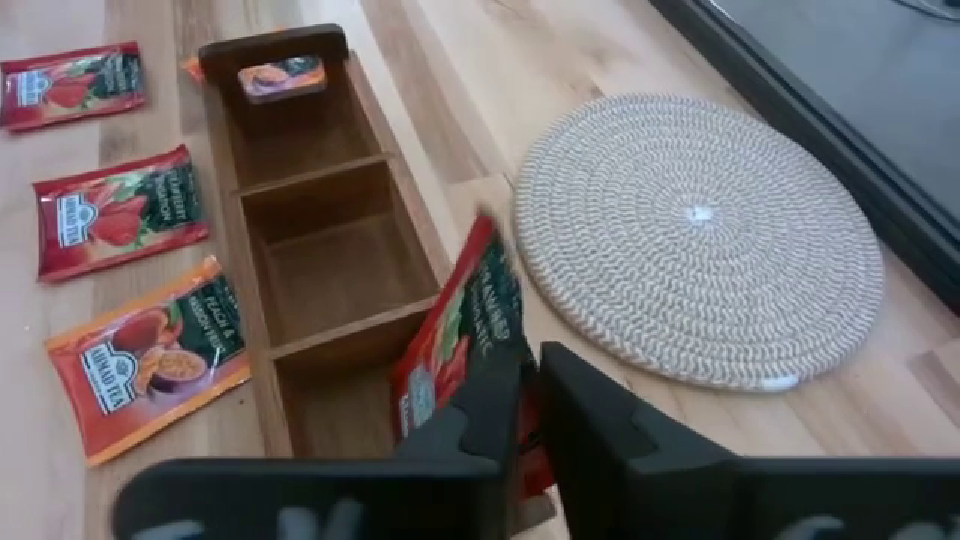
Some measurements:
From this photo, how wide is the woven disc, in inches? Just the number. 7.7
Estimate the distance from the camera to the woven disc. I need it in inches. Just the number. 10.1
